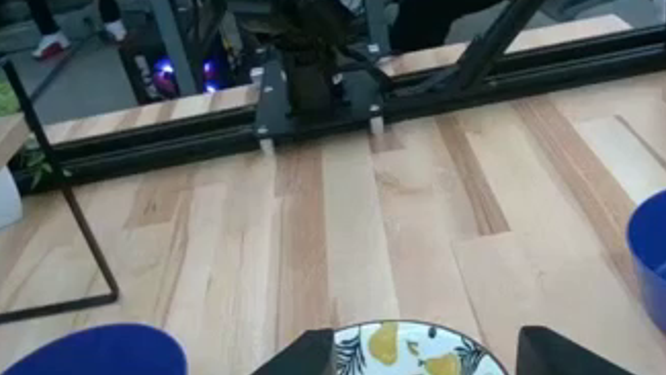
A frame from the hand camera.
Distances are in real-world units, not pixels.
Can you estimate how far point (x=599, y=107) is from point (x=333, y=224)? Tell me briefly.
281 mm
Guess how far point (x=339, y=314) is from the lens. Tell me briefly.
Somewhere near 429 mm.
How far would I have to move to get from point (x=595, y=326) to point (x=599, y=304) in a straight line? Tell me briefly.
About 20 mm apart.
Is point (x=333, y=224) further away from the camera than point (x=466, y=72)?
No
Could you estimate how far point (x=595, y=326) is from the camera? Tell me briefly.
Roughly 371 mm from the viewpoint.
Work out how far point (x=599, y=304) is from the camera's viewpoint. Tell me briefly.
About 386 mm.
